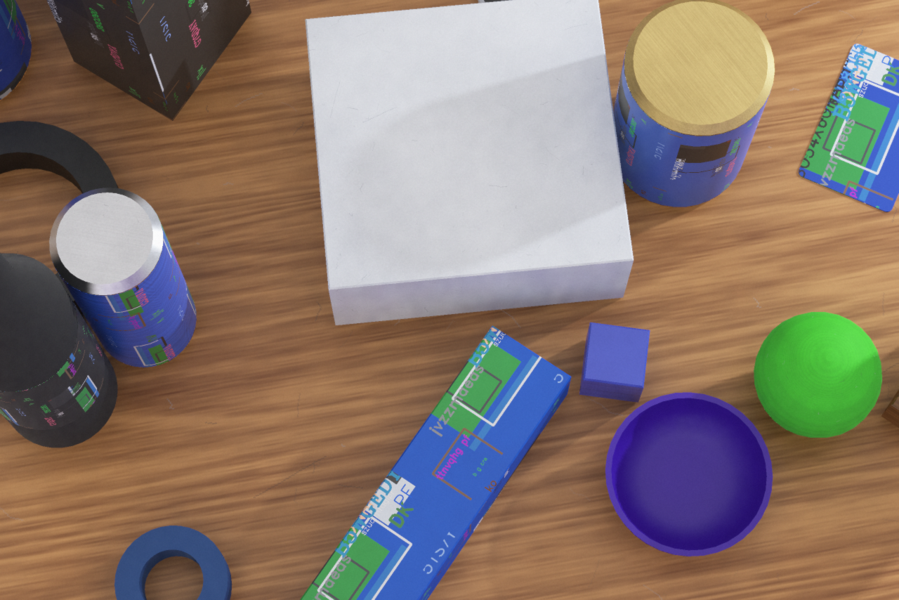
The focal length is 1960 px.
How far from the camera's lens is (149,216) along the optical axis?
2.988 ft

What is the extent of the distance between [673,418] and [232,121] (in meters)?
0.289

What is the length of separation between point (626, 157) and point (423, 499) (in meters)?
0.210

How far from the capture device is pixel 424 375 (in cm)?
102.6

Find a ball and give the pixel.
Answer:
[817, 374]

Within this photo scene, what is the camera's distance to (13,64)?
3.452 feet

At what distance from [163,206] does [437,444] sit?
0.207 meters

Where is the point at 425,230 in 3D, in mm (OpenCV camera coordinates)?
(-12, -35, 982)

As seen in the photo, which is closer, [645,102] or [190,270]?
[645,102]

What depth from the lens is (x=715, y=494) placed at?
1.003 meters

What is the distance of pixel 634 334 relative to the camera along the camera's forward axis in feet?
3.281

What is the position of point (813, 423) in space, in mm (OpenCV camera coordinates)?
(181, 61, 972)

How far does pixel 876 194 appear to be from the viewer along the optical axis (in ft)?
3.461

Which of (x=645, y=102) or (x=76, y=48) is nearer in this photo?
(x=645, y=102)

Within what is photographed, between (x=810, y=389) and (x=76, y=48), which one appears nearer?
(x=810, y=389)

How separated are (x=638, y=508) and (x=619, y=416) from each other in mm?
51

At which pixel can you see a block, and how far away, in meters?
(614, 362), 0.996 meters

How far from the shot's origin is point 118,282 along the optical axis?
2.954 ft

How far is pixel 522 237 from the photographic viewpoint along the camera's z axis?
0.981 metres
